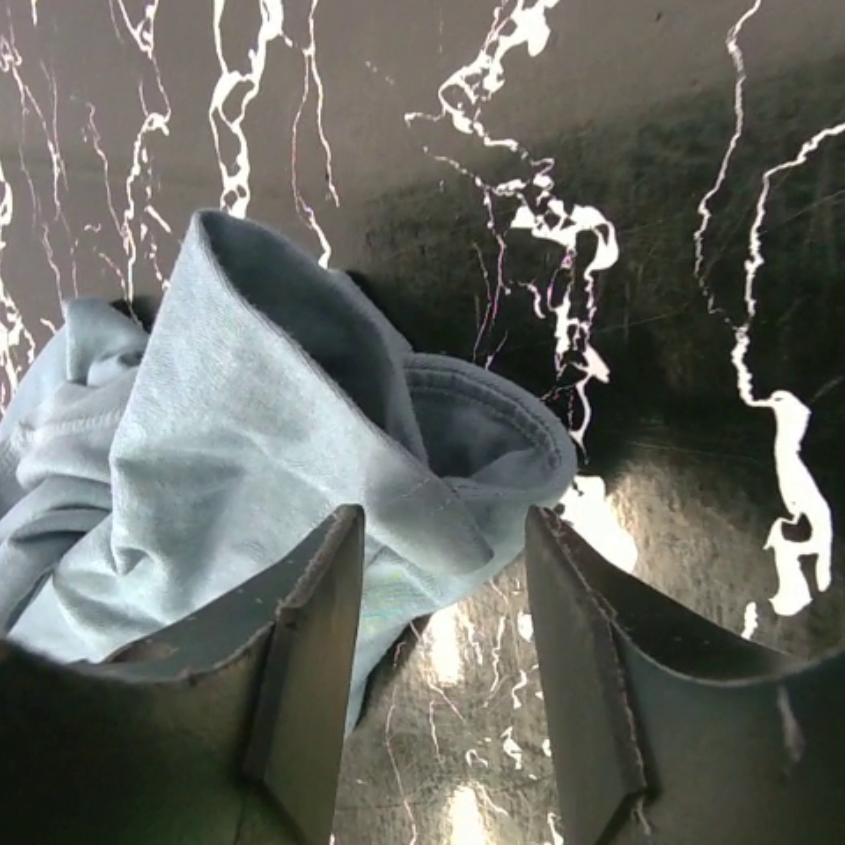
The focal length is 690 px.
<question>In which direction and by how much should the end effector translate sideways to align with the blue-grey cloth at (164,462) (metres)? Round it.</question>
<answer>left by 0.07</answer>
